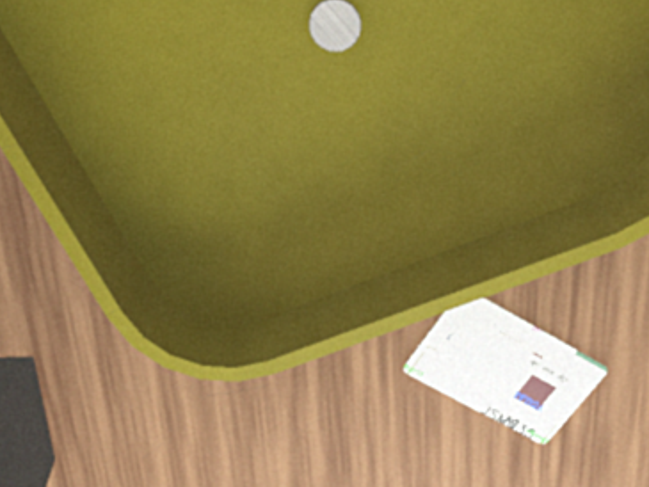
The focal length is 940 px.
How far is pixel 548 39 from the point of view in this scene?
0.383 m

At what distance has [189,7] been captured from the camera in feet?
1.264

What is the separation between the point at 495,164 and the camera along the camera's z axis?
16.02 inches

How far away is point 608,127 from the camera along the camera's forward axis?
15.64 inches

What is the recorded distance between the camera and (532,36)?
0.383 metres

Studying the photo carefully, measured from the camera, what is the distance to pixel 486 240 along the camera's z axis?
1.368ft

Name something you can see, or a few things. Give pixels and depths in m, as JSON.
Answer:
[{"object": "tray", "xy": [274, 141], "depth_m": 0.407}, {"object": "card", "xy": [505, 368], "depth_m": 0.453}, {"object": "coin", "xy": [335, 23], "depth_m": 0.383}]

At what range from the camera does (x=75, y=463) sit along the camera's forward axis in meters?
0.490

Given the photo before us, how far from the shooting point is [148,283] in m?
0.433
